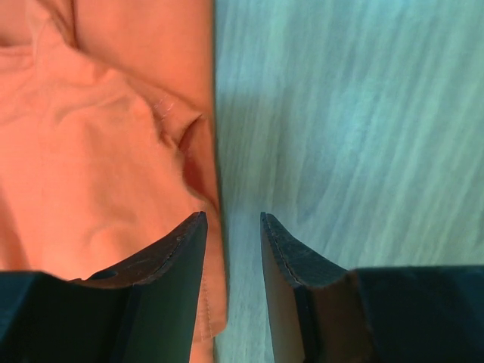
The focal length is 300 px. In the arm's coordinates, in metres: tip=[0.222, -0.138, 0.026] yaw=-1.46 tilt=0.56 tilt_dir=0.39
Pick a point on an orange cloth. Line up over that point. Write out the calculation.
Orange cloth: pixel (108, 130)
Spot straight below the gripper: (238, 205)
Gap right in the picture ~ -0.058 m
Gap up in the picture ~ 0.044 m
Picture right, in the arm's axes = (cos(yaw), sin(yaw)) = (cos(-1.46), sin(-1.46)) = (0.111, -0.994)
Picture up, in the arm's axes = (-sin(yaw), cos(yaw)) = (0.994, 0.111)
Move = gap right * picture right + gap up * picture up = -0.058 * (0.111, -0.994) + 0.044 * (0.994, 0.111) = (0.037, 0.063) m
Target = tip + move = (0.222, -0.138) + (0.037, 0.063) = (0.259, -0.075) m
Length of the move = sqrt(0.037**2 + 0.063**2) = 0.073 m
Lined up to begin with (within 0.02 m)? 0.073 >= 0.02, so no
